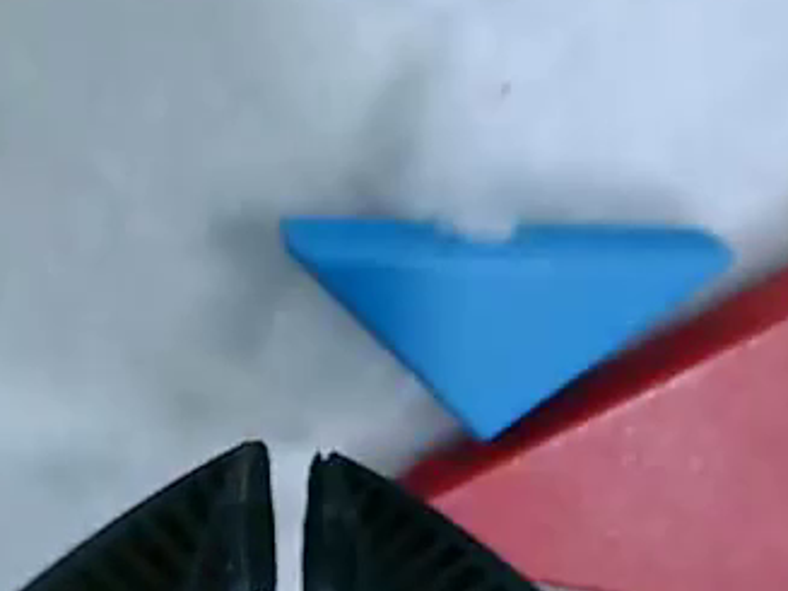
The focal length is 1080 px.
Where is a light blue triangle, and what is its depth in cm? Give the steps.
Position in the image: (500, 302)
Endpoints: (501, 433), (506, 238)
Apparent size = √((506 - 501)² + (433 - 238)²) = 195 px
Physical size ≈ 2.2 cm
Depth = focal length × physical size / apparent size = 1080 × 2.2 / 195 = 12.2 cm
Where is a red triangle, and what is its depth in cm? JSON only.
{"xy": [777, 471], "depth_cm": 12.5}
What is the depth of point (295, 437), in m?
0.13
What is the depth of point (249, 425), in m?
0.13
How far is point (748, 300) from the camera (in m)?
0.12
